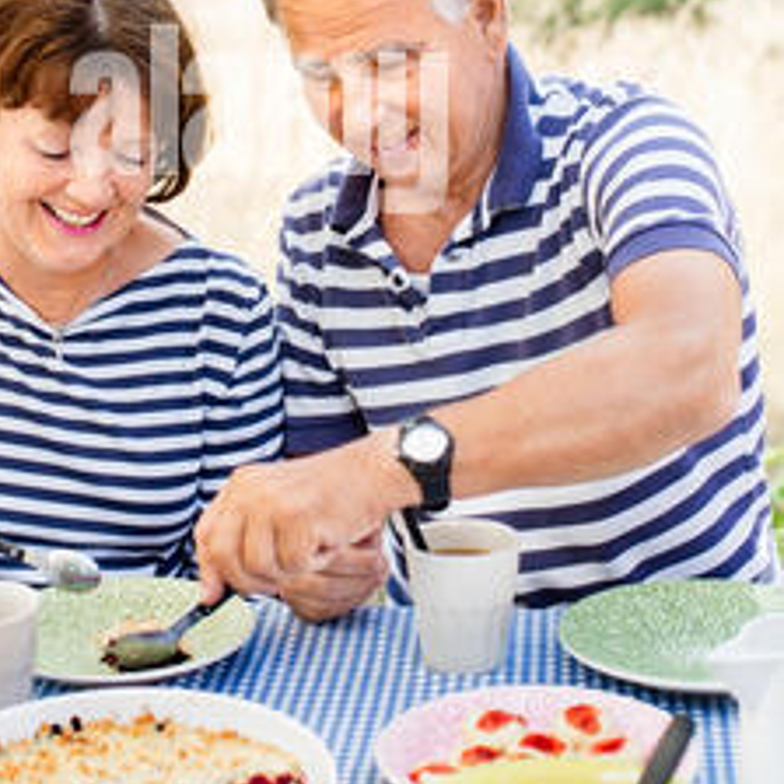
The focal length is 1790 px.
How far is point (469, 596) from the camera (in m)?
1.481
